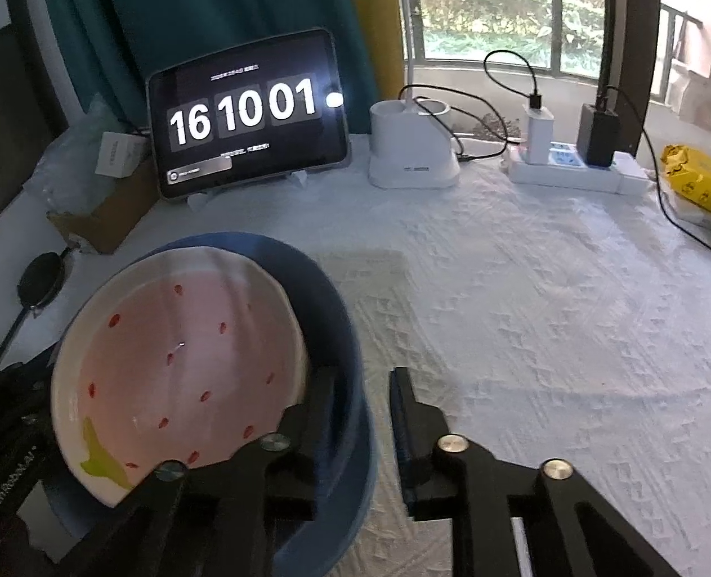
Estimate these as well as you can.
Q1. I'm trying to tell which is farther from the camera, the surface at (629, 433) or the larger dark blue bowl at (326, 301).
A1. surface at (629, 433)

Q2. How far does the camera sit from the surface at (439, 14) (mm)? No need to be exact. Leave out the unit.
A2. 1346

Q3. How far does the camera sit from the surface at (62, 277) (mm)? No need to be exact. Leave out the unit.
A3. 335

Q4. distance camera the surface at (237, 40)
[mm] No need to be exact. Leave out the unit.
A4. 352

Q5. Can you see whether the surface at (593, 176) or the surface at (174, 346) is farther from the camera?
A5. surface at (593, 176)

Q6. How far away does the surface at (290, 183) sit from the point where this was shot (mm)? No need to be exact. Leave out the unit.
A6. 393

Q7. How far is it from the larger dark blue bowl at (326, 301) over to the surface at (62, 277) (mm)? No need to be exact. Leave out the unit.
A7. 426

